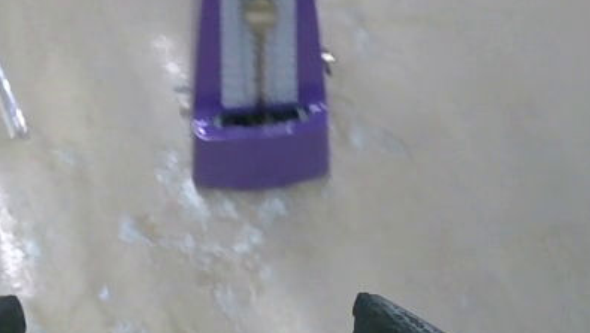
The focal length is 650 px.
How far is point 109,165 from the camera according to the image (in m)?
0.449

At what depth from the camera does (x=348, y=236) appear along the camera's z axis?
444 mm

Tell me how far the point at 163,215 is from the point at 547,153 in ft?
0.862

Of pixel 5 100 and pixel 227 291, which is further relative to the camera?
pixel 5 100

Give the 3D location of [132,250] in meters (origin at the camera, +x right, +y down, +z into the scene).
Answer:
(-0.112, 0.057, 0.431)

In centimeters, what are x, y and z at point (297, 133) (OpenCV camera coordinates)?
(0.0, -1.9, 39.3)

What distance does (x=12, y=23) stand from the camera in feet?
1.569

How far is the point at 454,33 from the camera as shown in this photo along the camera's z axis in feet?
1.621

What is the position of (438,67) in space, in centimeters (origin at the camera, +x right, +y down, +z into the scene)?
(9.7, -6.8, 48.5)

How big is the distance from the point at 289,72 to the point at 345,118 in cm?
11.5

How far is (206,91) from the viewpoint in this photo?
0.371 metres

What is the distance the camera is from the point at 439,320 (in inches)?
16.95

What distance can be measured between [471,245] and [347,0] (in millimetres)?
196

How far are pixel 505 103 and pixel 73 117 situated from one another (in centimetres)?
30.3

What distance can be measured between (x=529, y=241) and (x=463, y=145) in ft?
0.250

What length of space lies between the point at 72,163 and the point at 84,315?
109 millimetres

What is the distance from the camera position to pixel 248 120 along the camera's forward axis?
15.60 inches

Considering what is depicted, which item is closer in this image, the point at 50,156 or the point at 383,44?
the point at 50,156

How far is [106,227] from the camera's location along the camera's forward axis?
1.426 feet

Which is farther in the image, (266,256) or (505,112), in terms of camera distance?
(505,112)

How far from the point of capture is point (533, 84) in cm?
48.5
